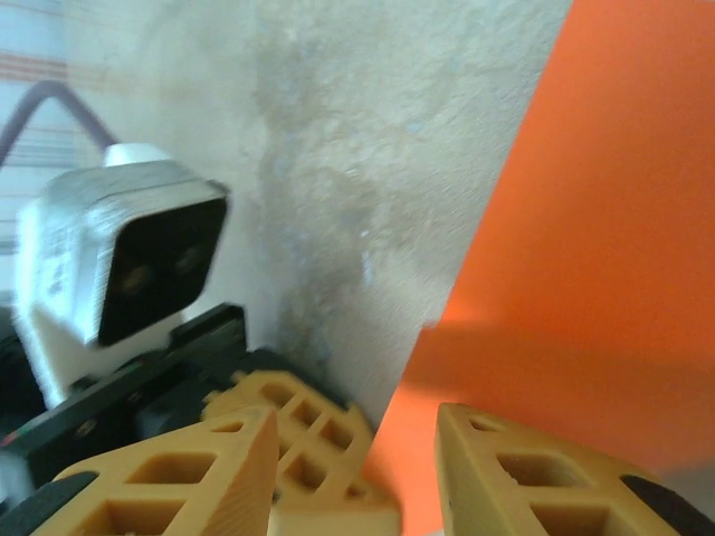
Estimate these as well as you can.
less depth (the surface at (588,376) vs the surface at (388,146)) - the surface at (588,376)
the surface at (508,351)-the surface at (712,226) closer to camera - the surface at (712,226)
the surface at (126,384) observed depth - 0.13 m
line length the surface at (588,376) to the surface at (203,386) - 0.11 m
the surface at (580,170) range from camera - 0.09 m
the surface at (126,384)–the surface at (712,226) distance - 0.15 m
